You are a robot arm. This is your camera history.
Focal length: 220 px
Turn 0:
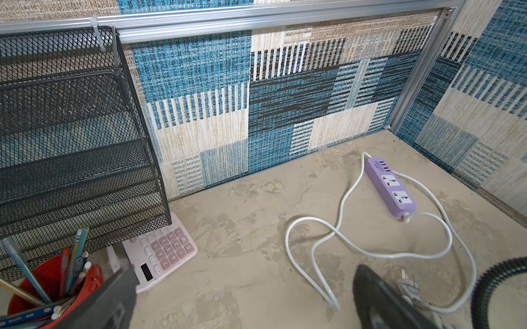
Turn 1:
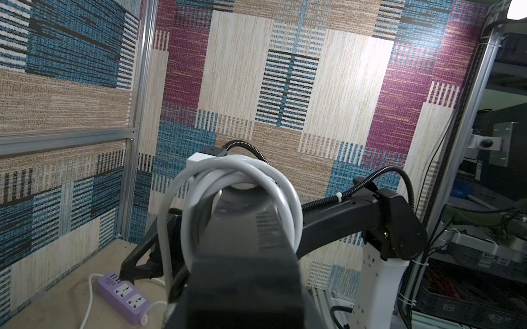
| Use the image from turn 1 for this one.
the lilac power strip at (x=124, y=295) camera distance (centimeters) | 55.7 |
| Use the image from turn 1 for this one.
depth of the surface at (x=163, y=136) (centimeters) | 75.8 |
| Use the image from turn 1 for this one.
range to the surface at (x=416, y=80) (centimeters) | 71.9 |
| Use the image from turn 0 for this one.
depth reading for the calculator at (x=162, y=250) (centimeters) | 44.2 |
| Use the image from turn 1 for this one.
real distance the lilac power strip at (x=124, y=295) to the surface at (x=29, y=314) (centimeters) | 19.1 |
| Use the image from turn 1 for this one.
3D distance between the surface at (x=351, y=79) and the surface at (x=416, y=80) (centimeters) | 19.8 |
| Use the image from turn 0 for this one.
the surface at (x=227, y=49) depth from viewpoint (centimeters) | 38.3 |
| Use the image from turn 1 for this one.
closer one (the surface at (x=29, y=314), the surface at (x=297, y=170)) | surface at (x=29, y=314) |
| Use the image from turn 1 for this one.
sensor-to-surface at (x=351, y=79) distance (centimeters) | 71.3 |
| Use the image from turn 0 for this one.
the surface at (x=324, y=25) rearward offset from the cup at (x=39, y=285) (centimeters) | 16.3 |
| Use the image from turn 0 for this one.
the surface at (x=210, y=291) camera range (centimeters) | 42.0 |
